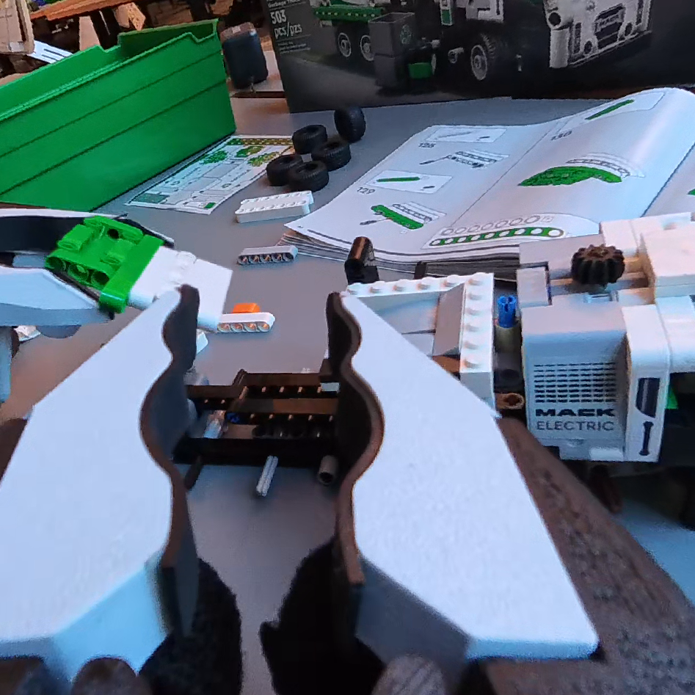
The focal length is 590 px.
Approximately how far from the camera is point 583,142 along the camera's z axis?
0.355 metres

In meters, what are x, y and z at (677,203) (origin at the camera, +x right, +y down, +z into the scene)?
(0.148, -0.066, 0.299)

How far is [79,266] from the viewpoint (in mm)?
195

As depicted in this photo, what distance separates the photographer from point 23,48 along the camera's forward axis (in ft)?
3.333

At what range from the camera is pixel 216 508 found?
8.75 inches

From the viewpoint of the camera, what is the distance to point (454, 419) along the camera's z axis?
96 millimetres

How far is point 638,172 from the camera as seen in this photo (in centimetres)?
31.7

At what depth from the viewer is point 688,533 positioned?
0.185 m

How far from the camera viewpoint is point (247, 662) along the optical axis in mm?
173

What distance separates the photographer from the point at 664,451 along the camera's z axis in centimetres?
17.0
